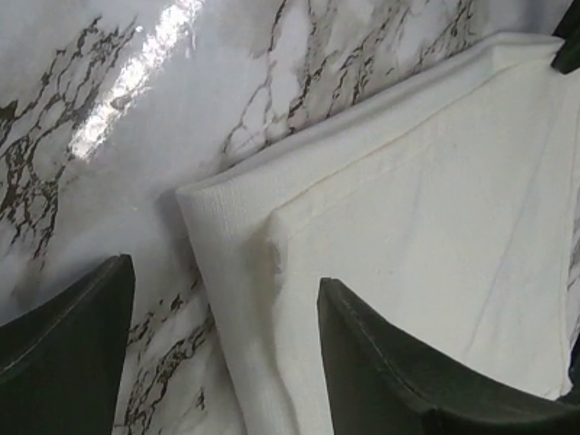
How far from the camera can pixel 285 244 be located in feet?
0.60

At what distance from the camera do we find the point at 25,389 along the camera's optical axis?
7.7 cm

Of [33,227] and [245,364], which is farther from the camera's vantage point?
[245,364]

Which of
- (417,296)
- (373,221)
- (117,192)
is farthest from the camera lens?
(417,296)

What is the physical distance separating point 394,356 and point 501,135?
20.9 centimetres

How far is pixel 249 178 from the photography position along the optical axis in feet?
0.54

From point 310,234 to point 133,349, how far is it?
70 millimetres

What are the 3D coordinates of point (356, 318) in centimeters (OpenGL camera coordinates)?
(1.3, -2.0, -11.2)

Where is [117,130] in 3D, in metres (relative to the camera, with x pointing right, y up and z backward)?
(-0.044, 0.022, -0.142)

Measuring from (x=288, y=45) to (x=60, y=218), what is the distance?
0.09m

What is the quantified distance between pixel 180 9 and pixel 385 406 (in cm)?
11.4

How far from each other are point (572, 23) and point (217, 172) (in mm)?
183

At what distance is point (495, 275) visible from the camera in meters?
0.30

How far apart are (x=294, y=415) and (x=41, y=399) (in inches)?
5.30

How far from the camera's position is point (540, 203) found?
1.054ft

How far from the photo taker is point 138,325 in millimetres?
158

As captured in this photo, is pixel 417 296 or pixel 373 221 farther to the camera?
pixel 417 296

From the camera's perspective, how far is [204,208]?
157mm

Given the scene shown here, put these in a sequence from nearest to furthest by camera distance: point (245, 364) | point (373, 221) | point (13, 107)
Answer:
1. point (13, 107)
2. point (245, 364)
3. point (373, 221)

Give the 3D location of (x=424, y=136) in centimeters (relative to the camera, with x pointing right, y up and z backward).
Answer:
(5.3, 3.2, -23.1)

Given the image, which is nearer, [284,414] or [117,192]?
[117,192]

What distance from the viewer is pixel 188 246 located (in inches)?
6.49

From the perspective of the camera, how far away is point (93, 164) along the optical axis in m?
0.14
